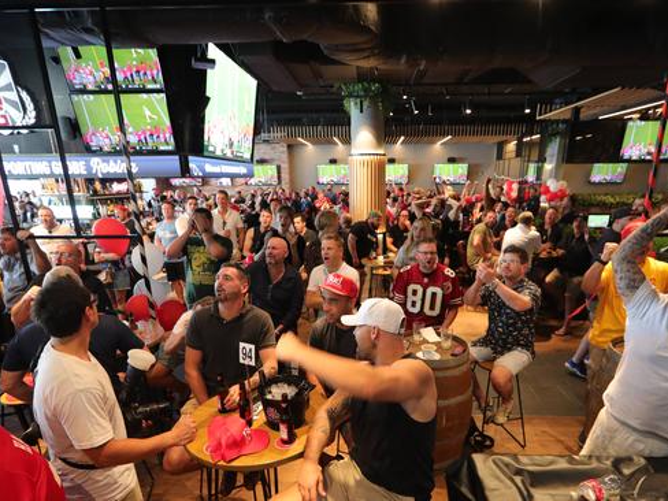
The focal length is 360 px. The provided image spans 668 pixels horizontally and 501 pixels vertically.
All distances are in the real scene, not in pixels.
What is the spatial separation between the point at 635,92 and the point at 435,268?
23.5 ft

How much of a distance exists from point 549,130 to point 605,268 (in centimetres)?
1121

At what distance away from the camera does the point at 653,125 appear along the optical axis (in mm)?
8459

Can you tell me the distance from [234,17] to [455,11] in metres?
2.21

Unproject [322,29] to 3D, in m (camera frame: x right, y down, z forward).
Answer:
(-0.10, -2.02, 3.28)

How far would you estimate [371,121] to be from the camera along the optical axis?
808 cm

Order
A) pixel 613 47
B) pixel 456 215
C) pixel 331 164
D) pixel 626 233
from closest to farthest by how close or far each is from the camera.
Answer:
1. pixel 626 233
2. pixel 613 47
3. pixel 456 215
4. pixel 331 164

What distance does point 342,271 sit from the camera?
3.56m

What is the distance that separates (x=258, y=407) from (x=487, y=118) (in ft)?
47.2

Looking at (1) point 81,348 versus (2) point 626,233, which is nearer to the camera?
(1) point 81,348

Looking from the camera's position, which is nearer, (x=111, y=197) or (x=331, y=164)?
(x=111, y=197)

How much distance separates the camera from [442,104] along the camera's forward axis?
13.2 metres

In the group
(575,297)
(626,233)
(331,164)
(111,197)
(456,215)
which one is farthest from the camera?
(331,164)

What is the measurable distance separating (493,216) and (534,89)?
4142 millimetres

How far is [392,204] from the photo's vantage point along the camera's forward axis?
11.1 meters

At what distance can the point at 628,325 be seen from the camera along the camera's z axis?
1.94 meters

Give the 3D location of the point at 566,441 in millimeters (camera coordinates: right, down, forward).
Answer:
(2153, 1768, 3181)

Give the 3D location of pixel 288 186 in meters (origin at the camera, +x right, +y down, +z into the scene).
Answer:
(-2.32, -3.30, 18.75)

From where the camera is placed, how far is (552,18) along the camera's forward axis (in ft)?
11.8

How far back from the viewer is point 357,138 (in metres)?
8.26

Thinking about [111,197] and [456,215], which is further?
[111,197]

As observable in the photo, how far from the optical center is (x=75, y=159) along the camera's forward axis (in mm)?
4720

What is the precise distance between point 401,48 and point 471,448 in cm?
410
